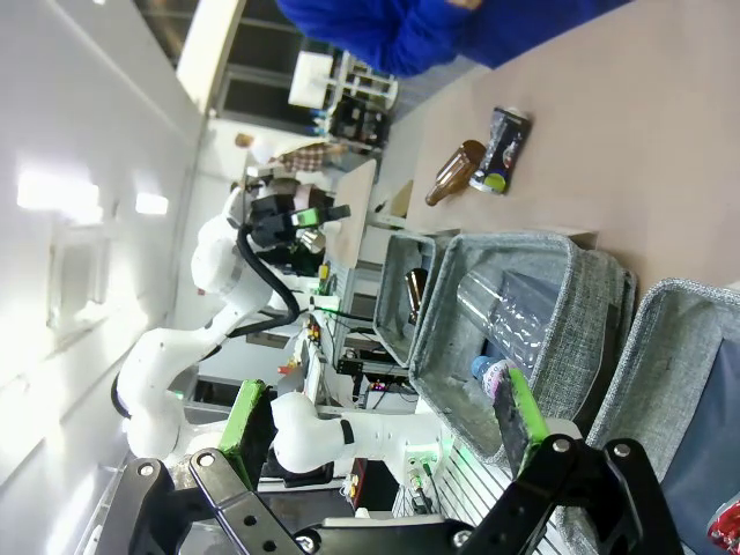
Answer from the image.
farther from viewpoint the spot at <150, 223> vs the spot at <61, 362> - the spot at <150, 223>
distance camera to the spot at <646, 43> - 1.1 feet
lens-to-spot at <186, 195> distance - 15.2 feet
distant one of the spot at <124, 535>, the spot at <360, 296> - the spot at <360, 296>
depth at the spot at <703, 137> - 0.9 feet
